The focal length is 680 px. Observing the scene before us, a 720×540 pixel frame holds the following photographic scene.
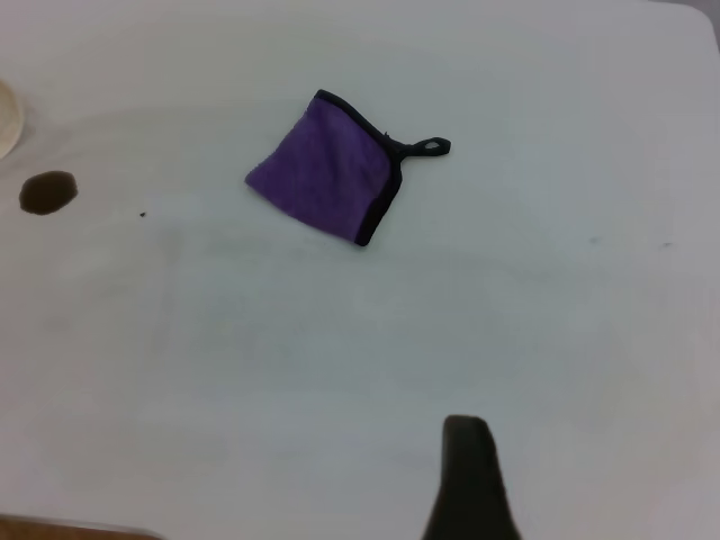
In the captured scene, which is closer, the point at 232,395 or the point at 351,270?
the point at 232,395

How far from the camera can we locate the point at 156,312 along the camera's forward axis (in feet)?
1.711

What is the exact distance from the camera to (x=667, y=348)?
20.16 inches

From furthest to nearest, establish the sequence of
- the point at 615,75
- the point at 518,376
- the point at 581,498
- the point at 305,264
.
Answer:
the point at 615,75
the point at 305,264
the point at 518,376
the point at 581,498

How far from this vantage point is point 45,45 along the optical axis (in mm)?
663

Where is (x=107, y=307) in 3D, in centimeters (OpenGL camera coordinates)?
(-18.7, -2.4, -52.3)

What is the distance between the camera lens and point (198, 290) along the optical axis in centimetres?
53.2

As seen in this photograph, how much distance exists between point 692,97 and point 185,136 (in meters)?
0.467

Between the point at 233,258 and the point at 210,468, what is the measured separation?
167 mm

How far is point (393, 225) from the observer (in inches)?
22.25

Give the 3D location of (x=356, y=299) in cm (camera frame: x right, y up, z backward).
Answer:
(0.2, -1.9, -52.9)

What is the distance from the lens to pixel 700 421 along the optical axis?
1.589 feet

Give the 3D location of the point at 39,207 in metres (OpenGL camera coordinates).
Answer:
(-0.258, 0.056, -0.569)

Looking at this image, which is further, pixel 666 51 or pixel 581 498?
pixel 666 51

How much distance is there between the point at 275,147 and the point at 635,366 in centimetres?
34.3

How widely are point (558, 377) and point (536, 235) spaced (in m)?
0.124

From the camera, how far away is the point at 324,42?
67.2 centimetres

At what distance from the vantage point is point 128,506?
45.0 cm

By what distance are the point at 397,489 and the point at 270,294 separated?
0.175 meters

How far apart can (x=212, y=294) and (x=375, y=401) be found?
0.498 feet

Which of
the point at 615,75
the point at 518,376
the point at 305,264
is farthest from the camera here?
the point at 615,75

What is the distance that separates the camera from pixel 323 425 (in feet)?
1.570

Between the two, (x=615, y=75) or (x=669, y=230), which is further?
(x=615, y=75)
